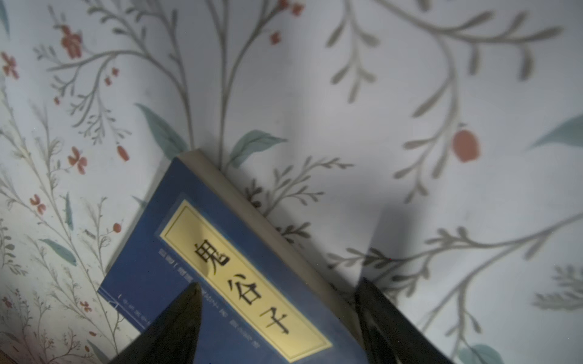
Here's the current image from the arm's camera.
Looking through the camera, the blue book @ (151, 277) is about 11 cm away.
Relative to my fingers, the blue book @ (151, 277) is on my left.
